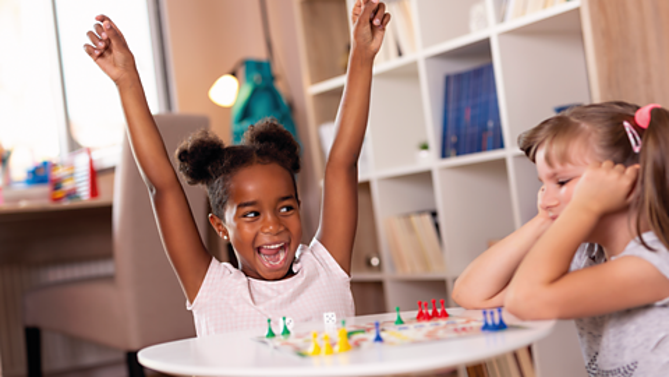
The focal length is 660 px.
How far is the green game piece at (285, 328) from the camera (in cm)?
85.7
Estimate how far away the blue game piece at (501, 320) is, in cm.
74.7
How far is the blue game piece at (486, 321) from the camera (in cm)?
75.1
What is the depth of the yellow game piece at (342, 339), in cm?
70.8
